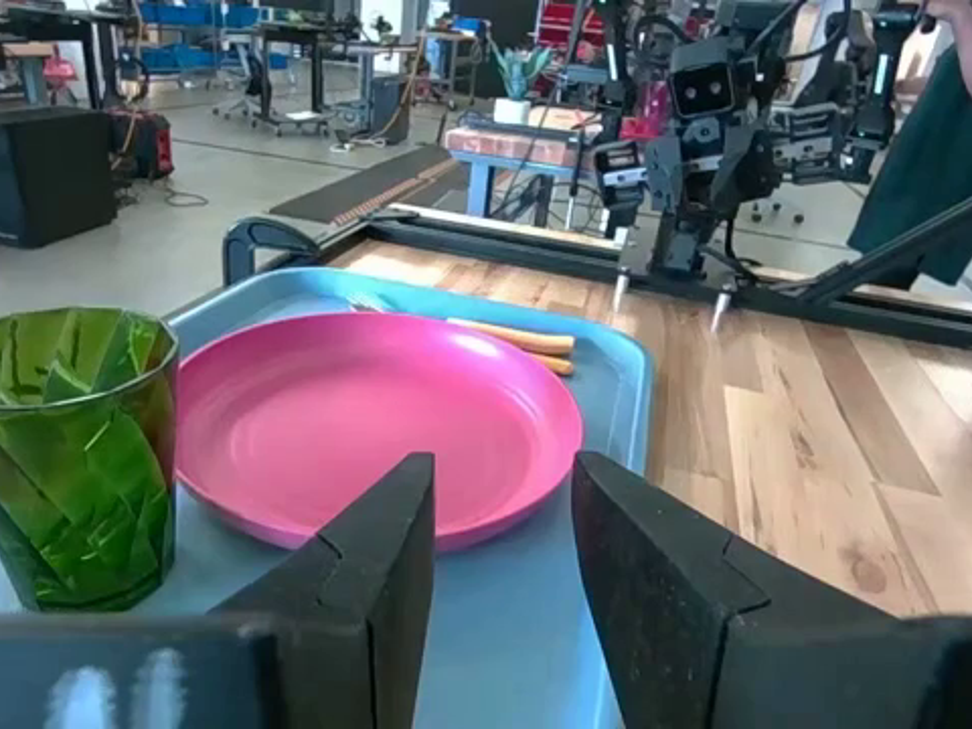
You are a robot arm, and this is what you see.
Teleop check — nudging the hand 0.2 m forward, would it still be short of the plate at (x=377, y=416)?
yes
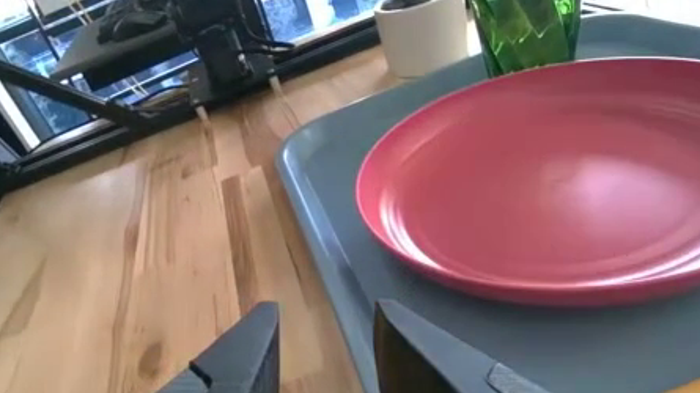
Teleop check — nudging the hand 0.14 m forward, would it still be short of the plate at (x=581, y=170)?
yes
